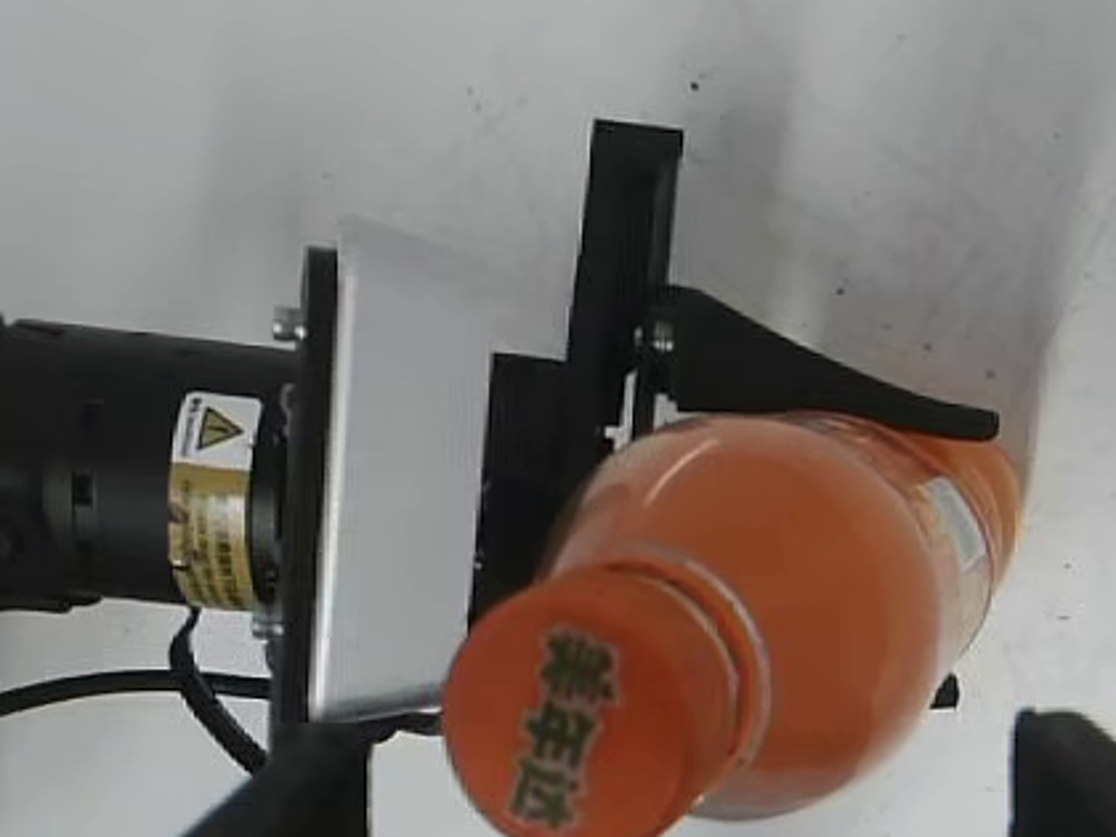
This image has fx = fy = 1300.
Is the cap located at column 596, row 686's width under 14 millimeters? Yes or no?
No.
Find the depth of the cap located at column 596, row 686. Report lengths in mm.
132
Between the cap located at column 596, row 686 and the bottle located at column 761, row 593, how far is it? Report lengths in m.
0.034
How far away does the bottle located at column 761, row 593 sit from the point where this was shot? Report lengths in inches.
6.2
